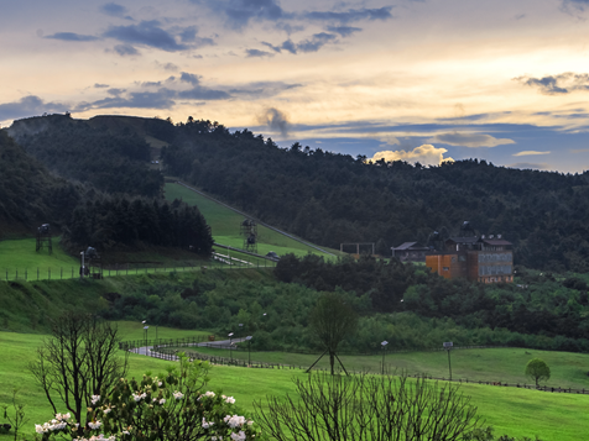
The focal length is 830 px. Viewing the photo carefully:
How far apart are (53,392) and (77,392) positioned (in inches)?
453

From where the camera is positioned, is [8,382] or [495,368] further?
[495,368]

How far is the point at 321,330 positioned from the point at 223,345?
2427cm

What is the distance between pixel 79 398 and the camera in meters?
23.2

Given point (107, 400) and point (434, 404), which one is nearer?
point (107, 400)

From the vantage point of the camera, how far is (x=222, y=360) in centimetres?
6520

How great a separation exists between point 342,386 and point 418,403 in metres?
2.41

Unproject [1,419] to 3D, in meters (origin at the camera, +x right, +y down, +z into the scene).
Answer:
(-10.01, 6.87, 28.62)

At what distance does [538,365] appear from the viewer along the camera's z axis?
6302 cm

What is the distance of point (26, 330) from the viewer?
245ft

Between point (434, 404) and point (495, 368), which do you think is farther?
point (495, 368)

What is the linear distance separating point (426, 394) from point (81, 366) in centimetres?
1131

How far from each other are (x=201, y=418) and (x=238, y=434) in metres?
0.67

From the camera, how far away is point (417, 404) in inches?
912

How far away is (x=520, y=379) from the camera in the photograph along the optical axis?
220 ft

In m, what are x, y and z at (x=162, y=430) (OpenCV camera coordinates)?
(-2.09, 3.37, 13.20)

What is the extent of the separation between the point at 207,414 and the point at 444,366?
6115 centimetres

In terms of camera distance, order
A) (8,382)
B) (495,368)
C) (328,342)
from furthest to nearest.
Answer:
(495,368) > (328,342) > (8,382)

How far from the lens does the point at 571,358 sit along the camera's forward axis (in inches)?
3060

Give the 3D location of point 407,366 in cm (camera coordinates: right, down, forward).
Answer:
(984, 1271, 7108)

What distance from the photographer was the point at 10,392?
33504 mm

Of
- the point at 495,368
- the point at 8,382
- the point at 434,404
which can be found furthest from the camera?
the point at 495,368

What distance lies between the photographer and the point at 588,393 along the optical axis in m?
57.8
